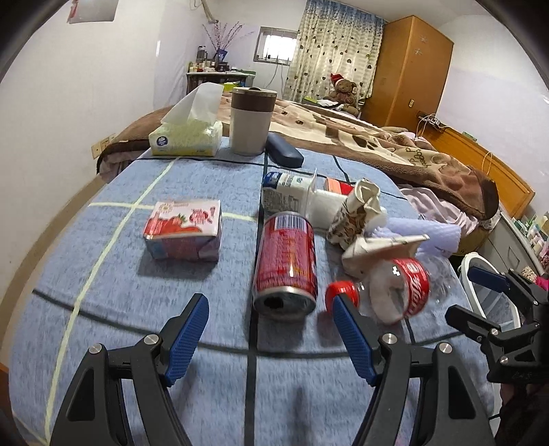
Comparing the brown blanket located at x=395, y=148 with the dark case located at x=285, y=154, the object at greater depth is the brown blanket.
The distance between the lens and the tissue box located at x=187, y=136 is 33 cm.
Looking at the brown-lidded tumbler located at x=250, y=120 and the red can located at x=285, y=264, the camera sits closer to the red can.
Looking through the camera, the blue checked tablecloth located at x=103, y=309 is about 13 cm away.
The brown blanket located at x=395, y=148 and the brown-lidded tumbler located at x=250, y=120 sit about 97 cm from each other.
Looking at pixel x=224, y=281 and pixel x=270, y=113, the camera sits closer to pixel x=224, y=281.
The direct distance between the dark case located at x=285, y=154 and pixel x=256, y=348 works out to 34 cm.
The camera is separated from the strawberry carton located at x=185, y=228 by 18 cm.
